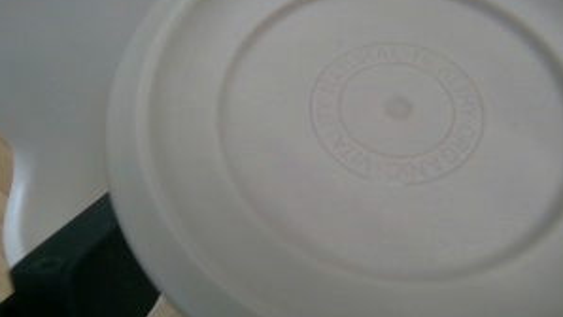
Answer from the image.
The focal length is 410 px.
Less than 6 centimetres between the lens and the surface at (46,110)?
No
Which has the larger depth value, the surface at (176,251) or the surface at (67,136)?
surface at (67,136)
For this image, determine the depth of the surface at (44,189). Measure in cm. Round it. Just the number.
10
Would the surface at (67,176) be more than 20 centimetres from the camera in this shot?
No
